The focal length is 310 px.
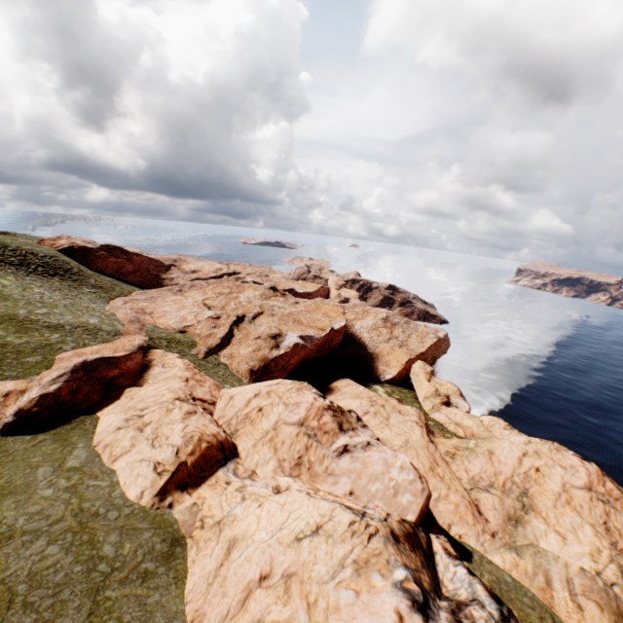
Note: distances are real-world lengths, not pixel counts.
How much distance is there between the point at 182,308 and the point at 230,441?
33680 millimetres

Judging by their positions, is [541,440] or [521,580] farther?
[541,440]

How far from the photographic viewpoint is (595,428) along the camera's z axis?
170 feet

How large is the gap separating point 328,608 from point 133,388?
76.8ft

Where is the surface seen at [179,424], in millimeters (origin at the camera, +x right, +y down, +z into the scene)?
(-8866, 7623, 20938)

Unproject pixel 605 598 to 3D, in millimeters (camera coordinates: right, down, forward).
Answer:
(17695, 17227, 18719)

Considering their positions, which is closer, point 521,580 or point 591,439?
point 521,580

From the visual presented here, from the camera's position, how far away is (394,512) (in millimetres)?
20609

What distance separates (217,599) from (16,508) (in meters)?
10.3

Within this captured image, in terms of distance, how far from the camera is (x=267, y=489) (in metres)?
19.2

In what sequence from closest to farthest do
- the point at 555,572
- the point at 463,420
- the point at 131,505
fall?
the point at 131,505 < the point at 555,572 < the point at 463,420

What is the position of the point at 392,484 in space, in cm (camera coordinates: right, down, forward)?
(561, 1193, 2152)

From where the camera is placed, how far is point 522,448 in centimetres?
2988

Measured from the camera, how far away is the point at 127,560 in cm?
1377

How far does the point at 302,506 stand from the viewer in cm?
1460

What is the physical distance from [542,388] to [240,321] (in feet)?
203

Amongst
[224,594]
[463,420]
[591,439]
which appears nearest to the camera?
[224,594]

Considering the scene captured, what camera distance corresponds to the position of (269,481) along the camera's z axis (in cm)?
1997

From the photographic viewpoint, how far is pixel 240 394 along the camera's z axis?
2762 centimetres

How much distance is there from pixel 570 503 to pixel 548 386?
47.6 m

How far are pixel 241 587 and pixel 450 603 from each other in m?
7.88

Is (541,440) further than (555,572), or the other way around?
(541,440)

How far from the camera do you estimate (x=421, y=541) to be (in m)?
14.7
